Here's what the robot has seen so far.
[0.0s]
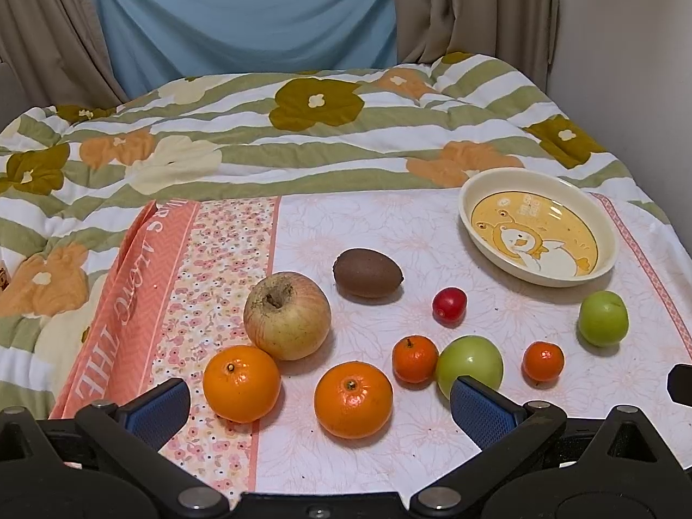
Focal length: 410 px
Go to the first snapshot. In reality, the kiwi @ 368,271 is 6.6 centimeters wide.
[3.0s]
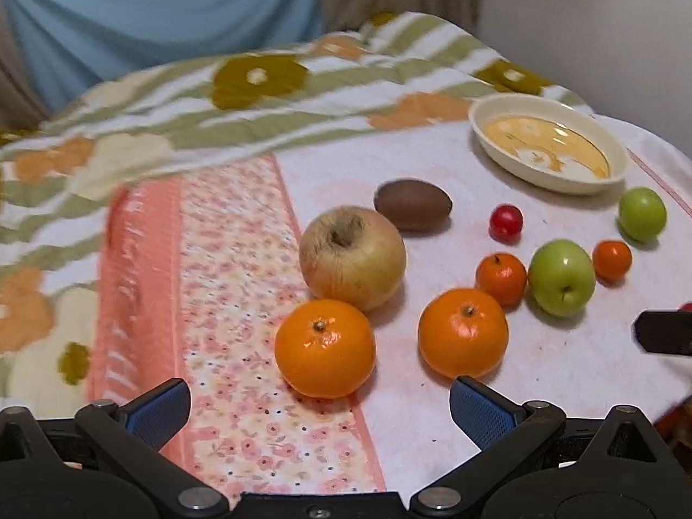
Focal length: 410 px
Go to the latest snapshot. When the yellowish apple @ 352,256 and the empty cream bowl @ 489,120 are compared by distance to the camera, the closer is the yellowish apple.
